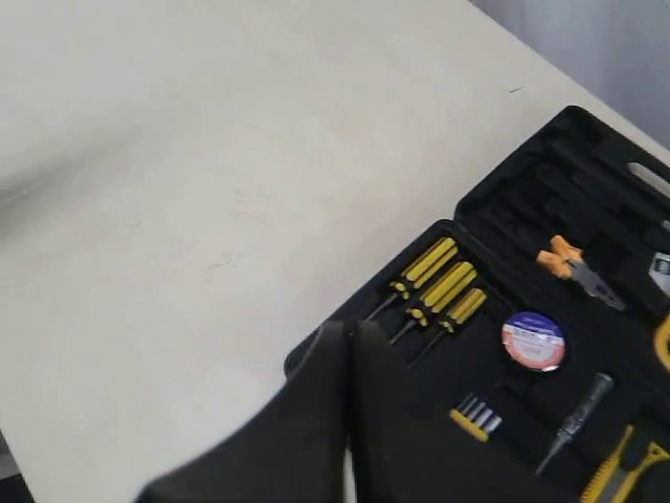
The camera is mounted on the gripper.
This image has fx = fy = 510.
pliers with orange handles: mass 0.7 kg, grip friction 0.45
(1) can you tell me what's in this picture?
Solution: an open black tool case with screwdrivers, orange-handled pliers and other small tools sits on a pale surface, with a dark blurry gripper at the bottom.
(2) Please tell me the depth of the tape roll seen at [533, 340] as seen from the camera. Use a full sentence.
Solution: From the lens, the tape roll seen at [533, 340] is about 44.9 centimeters away.
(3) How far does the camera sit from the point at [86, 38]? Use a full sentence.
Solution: The depth of the point at [86, 38] is 63.7 centimeters.
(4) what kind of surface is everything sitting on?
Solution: a plain, pale cream surface
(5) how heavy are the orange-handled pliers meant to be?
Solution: the pliers are listed at 0.7 kg.
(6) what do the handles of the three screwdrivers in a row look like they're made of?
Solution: yellow and black plastic
